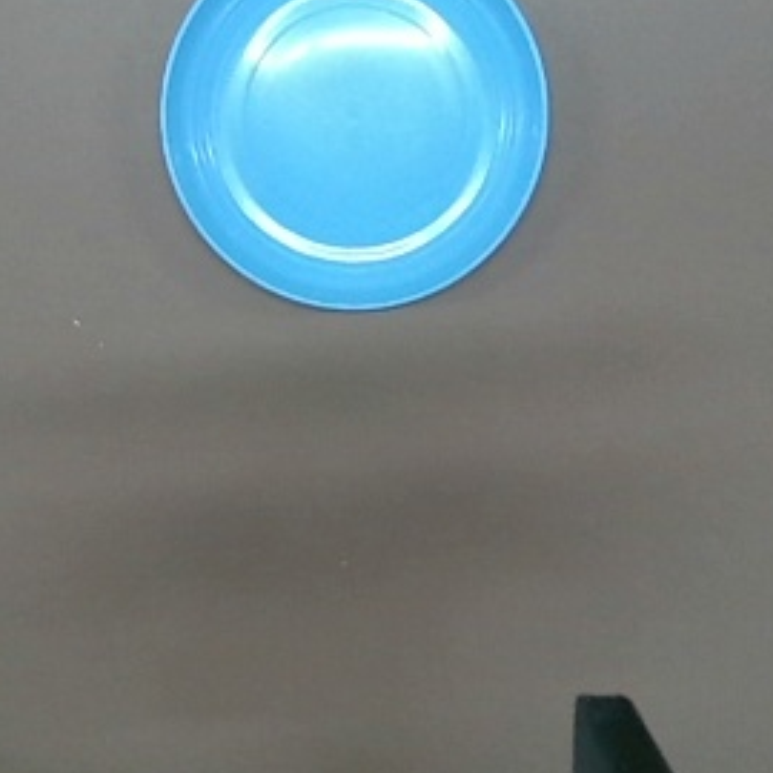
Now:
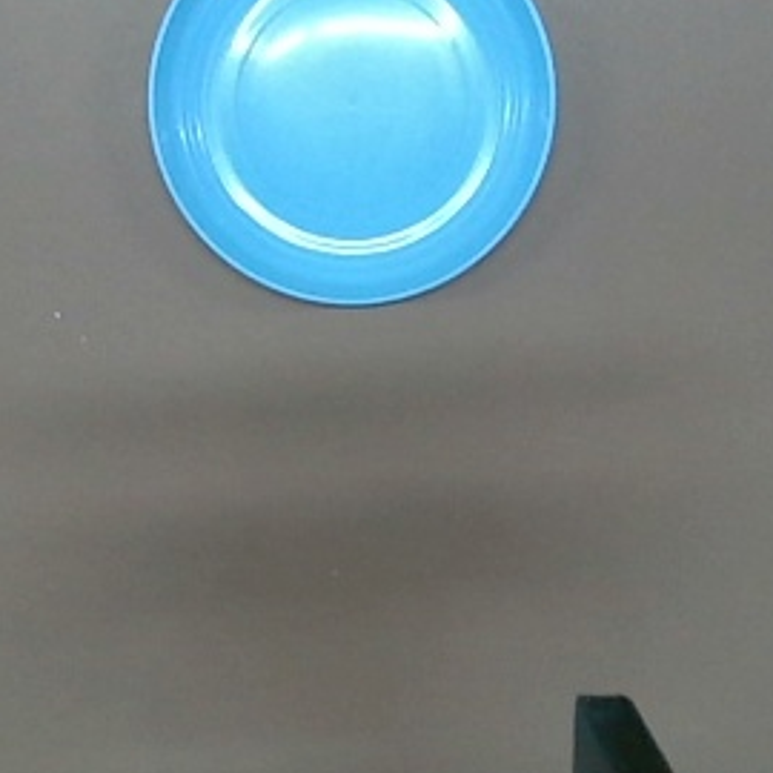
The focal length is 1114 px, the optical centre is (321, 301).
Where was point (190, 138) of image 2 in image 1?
[201, 154]
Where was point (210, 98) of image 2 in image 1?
[219, 115]
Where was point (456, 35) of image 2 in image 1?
[453, 51]
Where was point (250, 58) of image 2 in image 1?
[257, 76]
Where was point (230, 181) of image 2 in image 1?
[240, 194]
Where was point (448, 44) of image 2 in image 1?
[445, 60]
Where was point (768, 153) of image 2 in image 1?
[752, 159]
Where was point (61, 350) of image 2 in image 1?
[80, 356]
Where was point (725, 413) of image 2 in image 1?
[714, 408]
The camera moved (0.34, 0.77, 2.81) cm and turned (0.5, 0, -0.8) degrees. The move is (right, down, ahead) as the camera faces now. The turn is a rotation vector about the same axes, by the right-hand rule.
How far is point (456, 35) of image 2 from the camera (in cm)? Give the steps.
Match in image 1: (453, 51)
Lens distortion: small
Without the rotation = (453, 51) rotated by (-0.5, 0, 0.8) degrees = (456, 63)
Disparity in y = 63 - 35 = 28 px
Pixels from centre = 63 - 301 = -238 px
Depth = (focal length × move down - pixels from centre × move ahead) / disparity = (1114 × 0.77 - (-238) × 2.81) / 28 = (857.78 - (-668.78)) / 28 = 1526.56 / 28 = 54.5 cm
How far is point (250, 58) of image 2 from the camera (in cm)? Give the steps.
Match in image 1: (257, 76)
Lens distortion: small
Without the rotation = (257, 76) rotated by (-0.5, 0, 0.8) degrees = (260, 85)
Disparity in y = 85 - 58 = 27 px
Pixels from centre = 85 - 301 = -216 px
Depth = (focal length × move down - pixels from centre × move ahead) / disparity = (1114 × 0.77 - (-216) × 2.81) / 27 = (857.78 - (-606.96)) / 27 = 1464.74 / 27 = 54.2 cm
